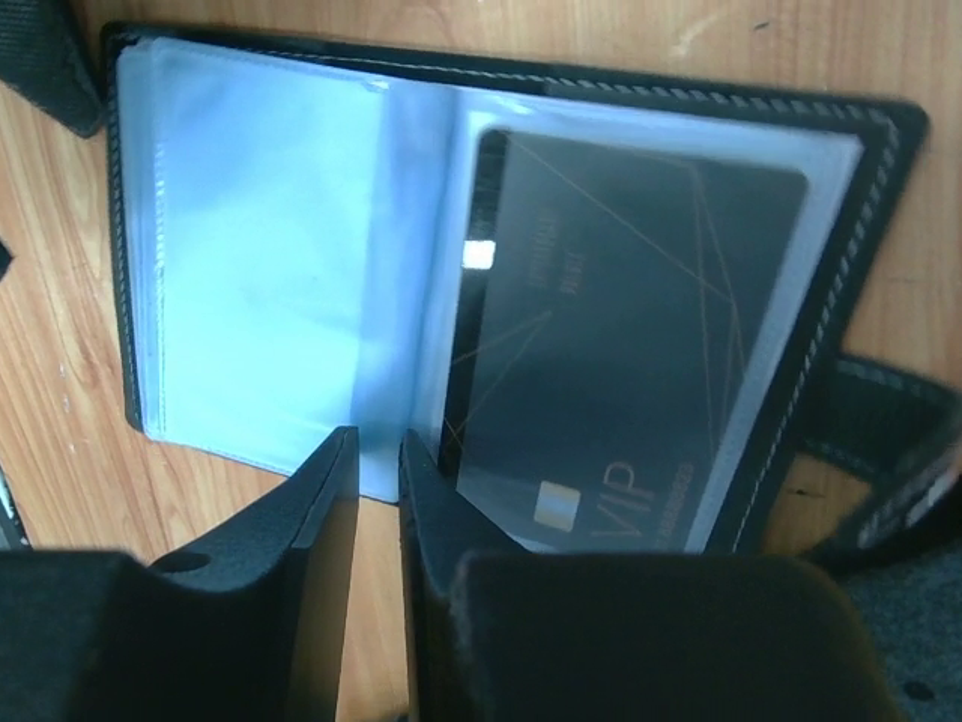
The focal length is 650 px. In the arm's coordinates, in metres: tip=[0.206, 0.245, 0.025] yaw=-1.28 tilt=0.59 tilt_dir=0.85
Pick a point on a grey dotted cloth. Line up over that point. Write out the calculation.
Grey dotted cloth: pixel (943, 590)
Going straight down, the gripper lands at: (377, 439)
Gap right in the image ≈ 0.104 m
Gap up in the image ≈ 0.000 m
Image right, in the arm's axes = (cos(yaw), sin(yaw)) = (cos(-1.28), sin(-1.28)) = (0.287, -0.958)
Image up, in the arm's axes = (-sin(yaw), cos(yaw)) = (0.958, 0.287)
Move = gap right × image right + gap up × image up = 0.104 × (0.287, -0.958) + 0.000 × (0.958, 0.287) = (0.030, -0.100) m
Goal = tip + move = (0.206, 0.245) + (0.030, -0.100) = (0.236, 0.145) m
Length of the move = √(0.030² + (-0.100)²) = 0.104 m
Lined up before the move (within 0.02 m)? 0.104 ≥ 0.02, so no
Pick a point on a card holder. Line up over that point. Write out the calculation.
Card holder: pixel (810, 158)
Going straight down, the gripper lands at: (377, 439)
Gap right in the image ≈ 0.077 m
Gap up in the image ≈ 0.065 m
Image right, in the arm's axes = (cos(yaw), sin(yaw)) = (cos(-1.28), sin(-1.28)) = (0.287, -0.958)
Image up, in the arm's axes = (-sin(yaw), cos(yaw)) = (0.958, 0.287)
Move = gap right × image right + gap up × image up = 0.077 × (0.287, -0.958) + 0.065 × (0.958, 0.287) = (0.084, -0.055) m
Goal = tip + move = (0.206, 0.245) + (0.084, -0.055) = (0.290, 0.190) m
Length of the move = √(0.084² + (-0.055)²) = 0.100 m
Lined up before the move (within 0.02 m)? 0.100 ≥ 0.02, so no
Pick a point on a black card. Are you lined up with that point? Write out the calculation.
Black card: pixel (624, 248)
Going straight down, the gripper lands at: (377, 439)
Gap right in the image ≈ 0.050 m
Gap up in the image ≈ 0.048 m
Image right, in the arm's axes = (cos(yaw), sin(yaw)) = (cos(-1.28), sin(-1.28)) = (0.287, -0.958)
Image up, in the arm's axes = (-sin(yaw), cos(yaw)) = (0.958, 0.287)
Move = gap right × image right + gap up × image up = 0.050 × (0.287, -0.958) + 0.048 × (0.958, 0.287) = (0.060, -0.034) m
Goal = tip + move = (0.206, 0.245) + (0.060, -0.034) = (0.266, 0.211) m
Length of the move = √(0.060² + (-0.034)²) = 0.069 m
Lined up (within 0.02 m)? 0.069 ≥ 0.02, so no
